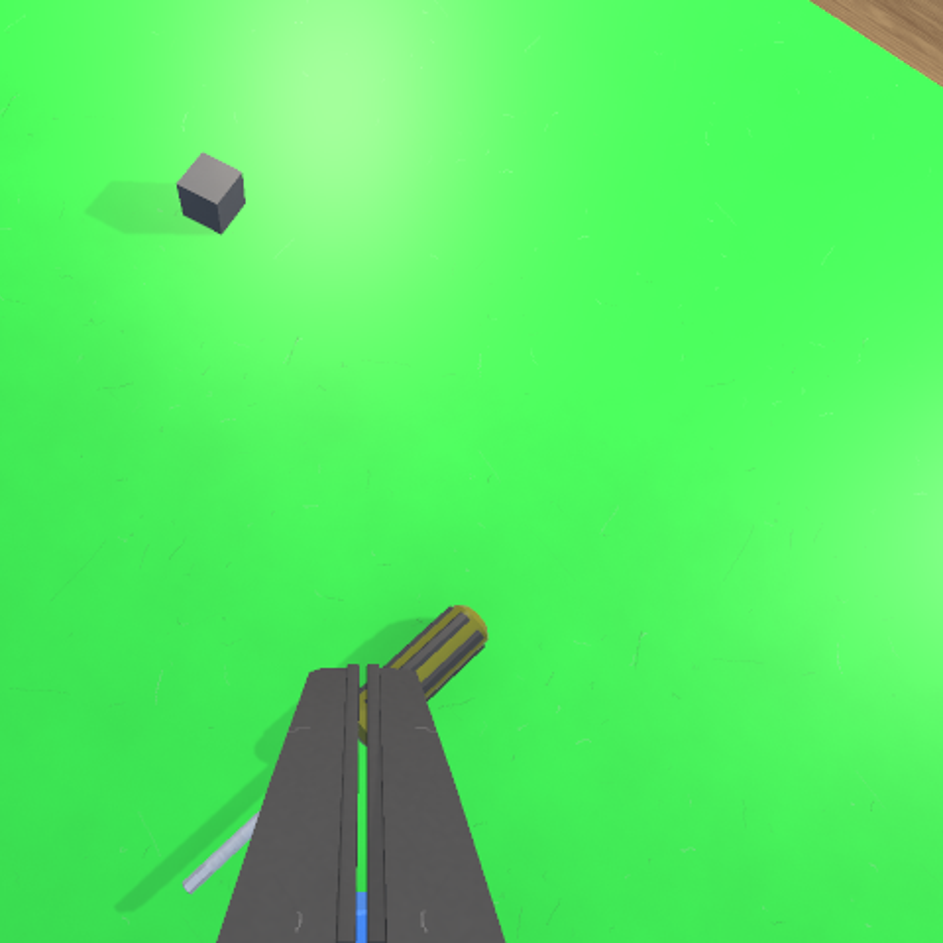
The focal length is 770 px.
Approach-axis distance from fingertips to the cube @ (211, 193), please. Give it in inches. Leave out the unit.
12.9
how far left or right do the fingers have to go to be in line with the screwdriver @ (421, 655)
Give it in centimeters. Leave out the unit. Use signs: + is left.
-2.2
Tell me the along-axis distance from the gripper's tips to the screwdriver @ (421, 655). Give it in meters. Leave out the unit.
0.192
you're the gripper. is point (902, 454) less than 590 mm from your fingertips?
Yes
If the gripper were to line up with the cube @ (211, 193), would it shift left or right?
left
